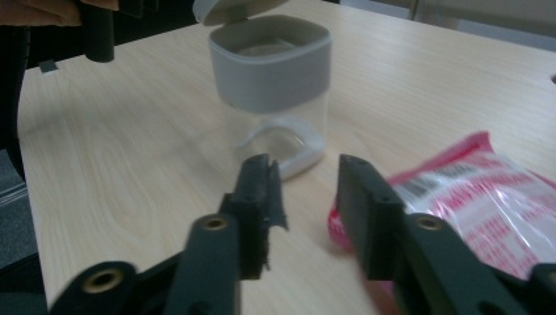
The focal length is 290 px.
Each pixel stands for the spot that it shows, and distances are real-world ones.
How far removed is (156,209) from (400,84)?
29.8 cm

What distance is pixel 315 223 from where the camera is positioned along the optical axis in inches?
7.85

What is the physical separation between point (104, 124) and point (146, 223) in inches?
6.47

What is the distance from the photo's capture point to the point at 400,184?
0.167 meters

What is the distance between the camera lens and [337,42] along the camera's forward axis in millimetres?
451

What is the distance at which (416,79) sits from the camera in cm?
34.8

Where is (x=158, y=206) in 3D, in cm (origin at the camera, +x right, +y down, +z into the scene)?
(-9.2, 3.8, 21.9)

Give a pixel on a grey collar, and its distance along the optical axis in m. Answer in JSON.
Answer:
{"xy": [273, 66], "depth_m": 0.164}

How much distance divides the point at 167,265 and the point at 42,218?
8.52 inches

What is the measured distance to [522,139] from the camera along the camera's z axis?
0.253 meters

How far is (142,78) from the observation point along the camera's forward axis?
1.288 feet

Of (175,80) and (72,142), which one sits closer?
(72,142)

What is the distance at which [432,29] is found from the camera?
1.555 feet

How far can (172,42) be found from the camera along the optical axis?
49.1cm

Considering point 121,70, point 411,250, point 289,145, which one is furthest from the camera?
point 121,70

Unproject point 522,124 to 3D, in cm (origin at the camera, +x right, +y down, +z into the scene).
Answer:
(23.4, -3.2, 27.0)

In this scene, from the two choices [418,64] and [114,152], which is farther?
[418,64]

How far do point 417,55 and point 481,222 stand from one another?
329 mm
